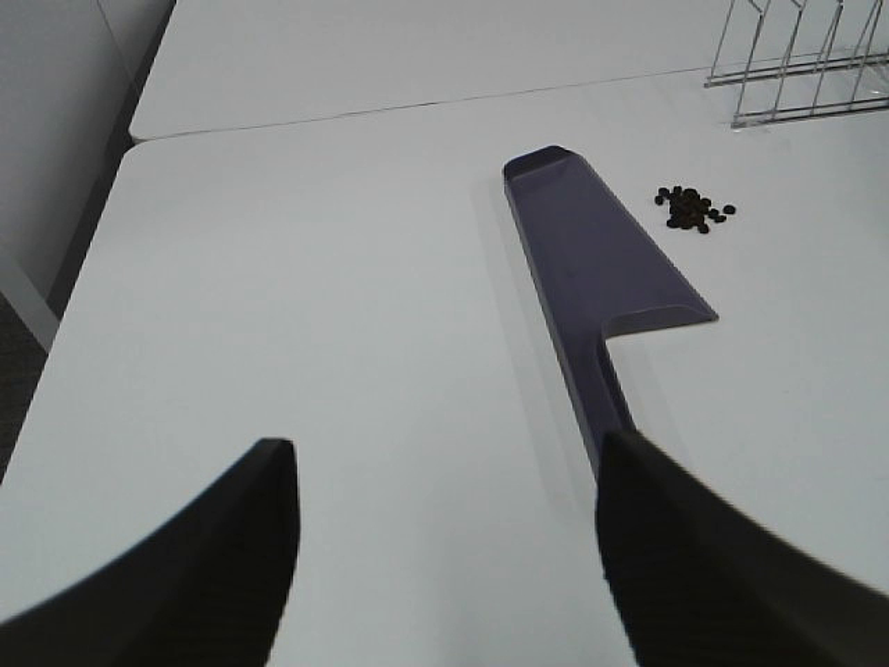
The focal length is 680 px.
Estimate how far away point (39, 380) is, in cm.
49.7
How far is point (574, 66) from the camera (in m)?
0.742
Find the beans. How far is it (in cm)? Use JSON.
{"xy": [693, 209], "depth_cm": 56.4}
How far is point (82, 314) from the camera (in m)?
0.534
